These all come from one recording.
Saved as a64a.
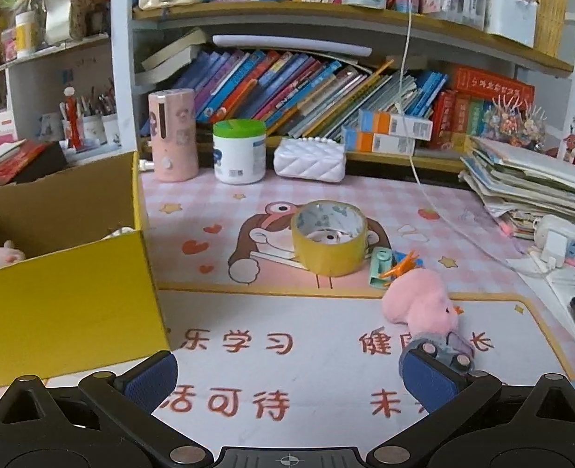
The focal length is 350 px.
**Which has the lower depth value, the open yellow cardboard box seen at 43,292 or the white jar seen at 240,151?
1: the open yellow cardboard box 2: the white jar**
1

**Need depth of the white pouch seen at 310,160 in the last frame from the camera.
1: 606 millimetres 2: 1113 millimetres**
1

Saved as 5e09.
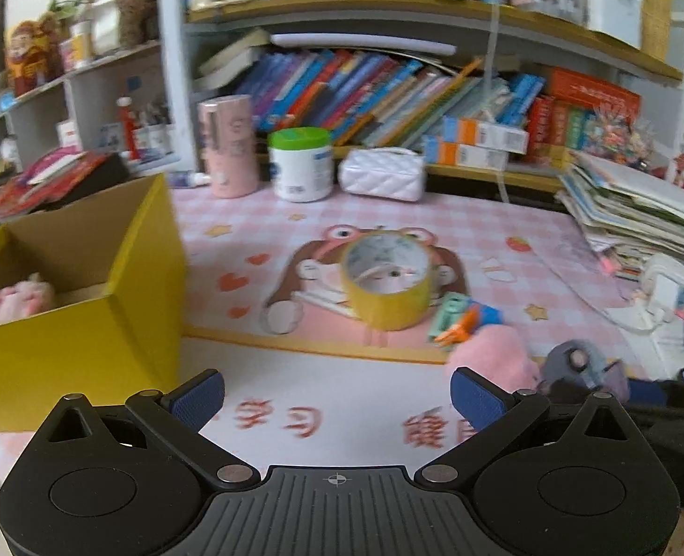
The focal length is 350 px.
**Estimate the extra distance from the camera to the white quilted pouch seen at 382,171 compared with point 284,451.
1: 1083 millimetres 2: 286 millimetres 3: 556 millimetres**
2

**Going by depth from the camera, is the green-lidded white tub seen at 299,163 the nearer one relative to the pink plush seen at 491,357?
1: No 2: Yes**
1

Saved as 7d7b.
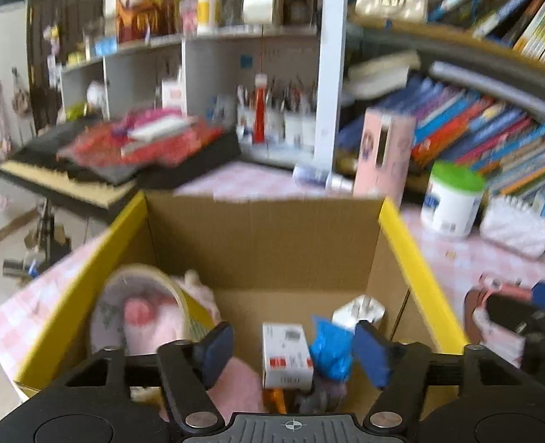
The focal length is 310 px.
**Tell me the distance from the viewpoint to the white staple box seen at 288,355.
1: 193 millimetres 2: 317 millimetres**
1

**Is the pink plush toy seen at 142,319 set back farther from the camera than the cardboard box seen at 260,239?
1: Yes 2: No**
2

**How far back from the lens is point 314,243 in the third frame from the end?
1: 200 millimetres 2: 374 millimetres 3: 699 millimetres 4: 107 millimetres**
2

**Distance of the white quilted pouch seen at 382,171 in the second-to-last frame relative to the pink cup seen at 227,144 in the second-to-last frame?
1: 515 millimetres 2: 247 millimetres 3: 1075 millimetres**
2

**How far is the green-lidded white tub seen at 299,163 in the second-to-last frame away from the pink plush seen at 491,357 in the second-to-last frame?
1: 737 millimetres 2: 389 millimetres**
2

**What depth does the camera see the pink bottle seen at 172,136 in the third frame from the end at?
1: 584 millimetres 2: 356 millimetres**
1

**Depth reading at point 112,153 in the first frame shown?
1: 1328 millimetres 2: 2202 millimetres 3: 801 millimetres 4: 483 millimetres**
3

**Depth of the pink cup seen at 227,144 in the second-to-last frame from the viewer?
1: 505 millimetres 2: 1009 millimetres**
1

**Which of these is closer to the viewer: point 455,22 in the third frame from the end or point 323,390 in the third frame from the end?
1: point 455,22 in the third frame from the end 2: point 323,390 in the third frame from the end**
2

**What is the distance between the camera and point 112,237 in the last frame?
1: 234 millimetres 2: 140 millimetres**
1

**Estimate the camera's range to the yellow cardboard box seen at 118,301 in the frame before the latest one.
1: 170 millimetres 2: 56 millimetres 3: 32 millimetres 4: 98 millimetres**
1

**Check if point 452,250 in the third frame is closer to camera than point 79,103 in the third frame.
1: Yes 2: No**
1

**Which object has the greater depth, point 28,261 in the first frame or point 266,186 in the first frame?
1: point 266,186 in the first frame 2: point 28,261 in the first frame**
1

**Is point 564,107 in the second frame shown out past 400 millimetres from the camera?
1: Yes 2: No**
1

